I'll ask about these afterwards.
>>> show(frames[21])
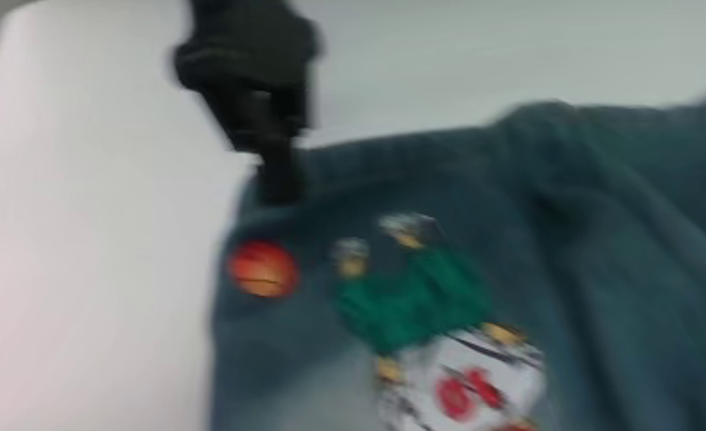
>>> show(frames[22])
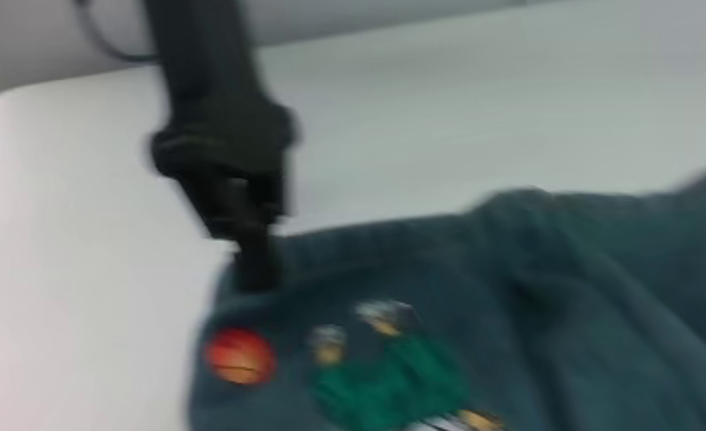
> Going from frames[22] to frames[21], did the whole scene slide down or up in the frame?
Up.
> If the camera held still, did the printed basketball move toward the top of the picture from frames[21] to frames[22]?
No.
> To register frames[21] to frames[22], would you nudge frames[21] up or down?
Down.
